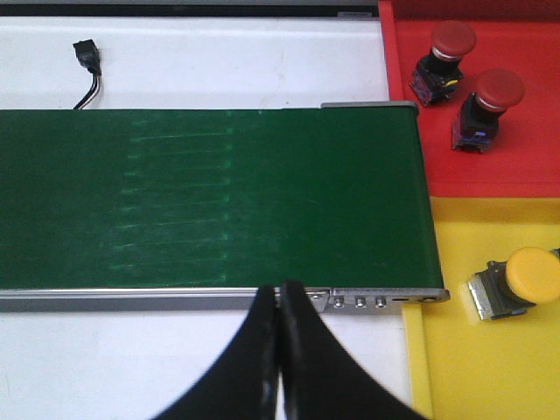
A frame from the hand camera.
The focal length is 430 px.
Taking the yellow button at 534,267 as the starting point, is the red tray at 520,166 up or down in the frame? up
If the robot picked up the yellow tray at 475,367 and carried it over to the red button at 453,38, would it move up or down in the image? up
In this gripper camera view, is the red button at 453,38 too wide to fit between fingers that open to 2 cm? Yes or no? yes
